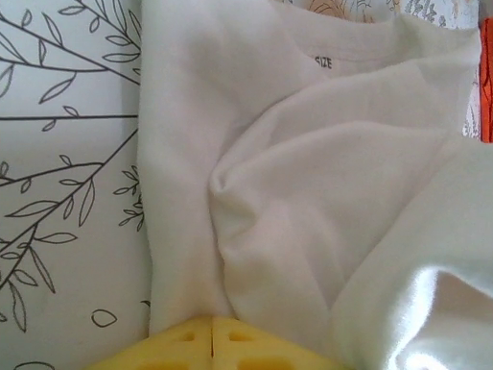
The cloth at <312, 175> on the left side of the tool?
no
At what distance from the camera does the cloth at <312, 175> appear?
11.2 centimetres
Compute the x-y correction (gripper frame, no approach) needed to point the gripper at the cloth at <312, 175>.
right: 3.1 centimetres, up: 2.9 centimetres
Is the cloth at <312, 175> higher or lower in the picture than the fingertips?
higher
